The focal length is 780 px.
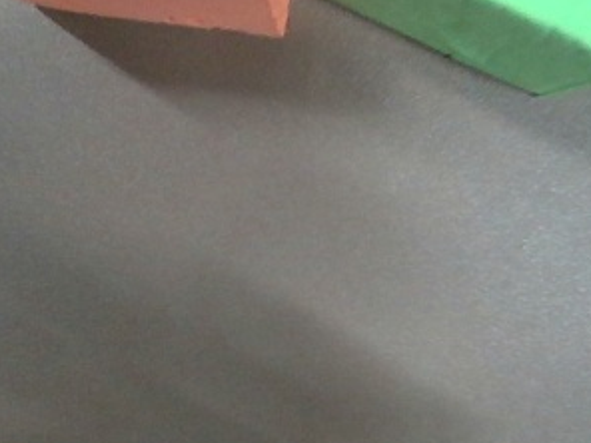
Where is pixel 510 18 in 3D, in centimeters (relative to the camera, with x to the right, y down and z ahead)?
(3.5, -3.3, 12.9)

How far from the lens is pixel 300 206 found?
0.612ft

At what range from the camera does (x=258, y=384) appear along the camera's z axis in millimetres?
191

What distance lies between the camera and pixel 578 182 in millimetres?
182

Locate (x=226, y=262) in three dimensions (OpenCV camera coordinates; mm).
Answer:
(-17, 10, 189)

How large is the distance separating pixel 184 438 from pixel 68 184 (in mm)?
70

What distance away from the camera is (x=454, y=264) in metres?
0.185

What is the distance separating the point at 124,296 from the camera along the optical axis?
0.191 metres

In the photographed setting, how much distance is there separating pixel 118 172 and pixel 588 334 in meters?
0.119

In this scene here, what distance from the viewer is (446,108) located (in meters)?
0.183

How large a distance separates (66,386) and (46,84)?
7.6cm

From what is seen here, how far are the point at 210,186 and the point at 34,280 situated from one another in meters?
0.051

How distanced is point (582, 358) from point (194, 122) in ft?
0.356

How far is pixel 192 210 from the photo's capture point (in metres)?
0.188

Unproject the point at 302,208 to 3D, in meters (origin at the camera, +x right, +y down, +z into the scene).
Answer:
(0.002, -0.003, 0.187)

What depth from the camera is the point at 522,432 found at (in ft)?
0.614

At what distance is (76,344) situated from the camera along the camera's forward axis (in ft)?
0.634

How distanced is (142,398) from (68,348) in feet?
0.075
